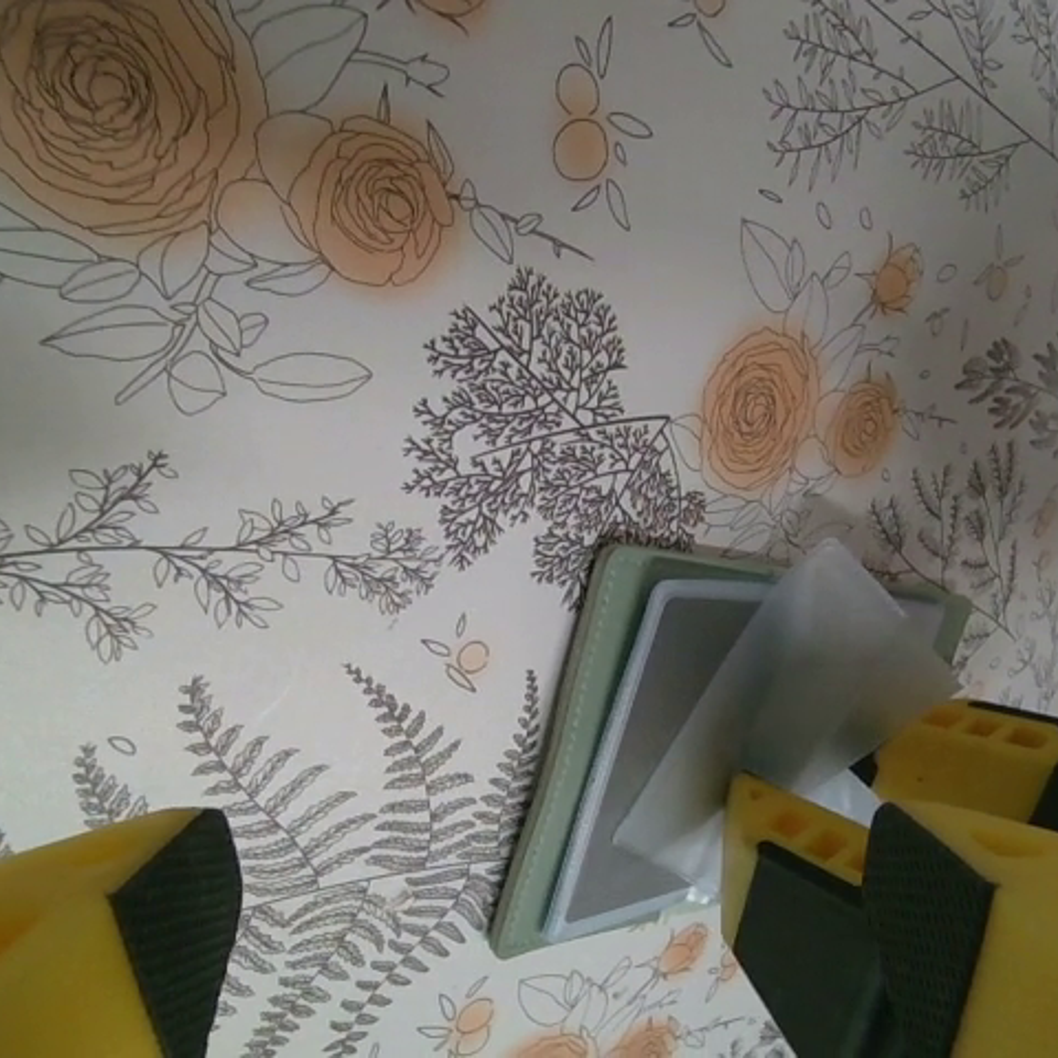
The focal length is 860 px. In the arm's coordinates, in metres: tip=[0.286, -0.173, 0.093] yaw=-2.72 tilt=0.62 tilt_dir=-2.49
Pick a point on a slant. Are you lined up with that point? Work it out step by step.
Slant: pixel (814, 664)
Spot straight below the gripper: (299, 612)
Gap right in the picture ≈ 0.129 m
Gap up in the picture ≈ -0.044 m
Picture right, in the arm's axes = (cos(yaw), sin(yaw)) = (cos(-2.72), sin(-2.72)) = (-0.912, -0.409)
Picture up, in the arm's axes = (-sin(yaw), cos(yaw)) = (0.409, -0.912)
Move = gap right × picture right + gap up × picture up = 0.129 × (-0.912, -0.409) + (-0.044) × (0.409, -0.912) = (-0.136, -0.013) m
Goal = tip + move = (0.286, -0.173) + (-0.136, -0.013) = (0.150, -0.186) m
Distance to move = √((-0.136)² + (-0.013)²) = 0.137 m
Lined up (within 0.02 m)? 0.137 ≥ 0.02, so no
